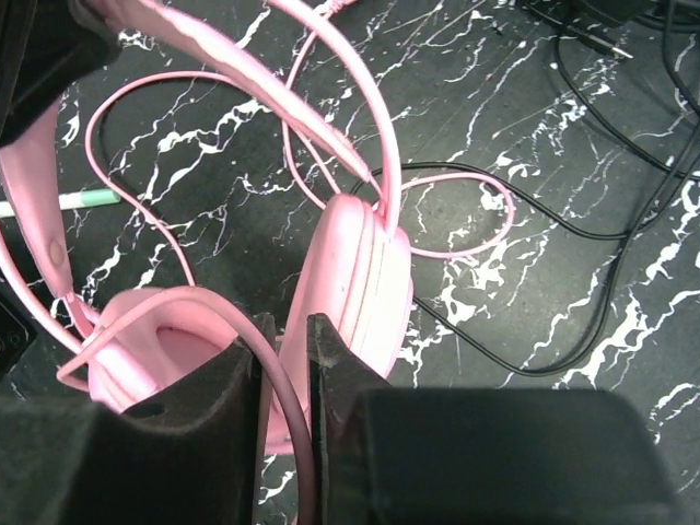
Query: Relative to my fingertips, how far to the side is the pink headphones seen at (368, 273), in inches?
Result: 1.2 to the right
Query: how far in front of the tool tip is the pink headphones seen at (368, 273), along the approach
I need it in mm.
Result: 38
